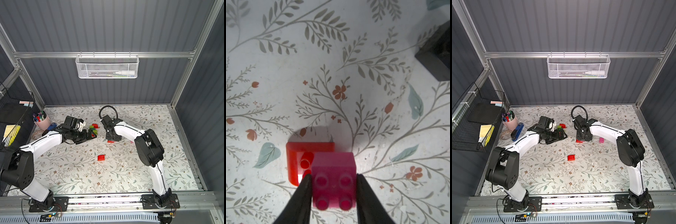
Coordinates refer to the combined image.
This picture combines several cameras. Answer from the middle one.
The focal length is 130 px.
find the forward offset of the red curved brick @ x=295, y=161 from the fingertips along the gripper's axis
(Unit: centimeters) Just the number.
2.1
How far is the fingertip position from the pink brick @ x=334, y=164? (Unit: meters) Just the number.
0.017
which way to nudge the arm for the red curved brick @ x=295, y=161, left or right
left
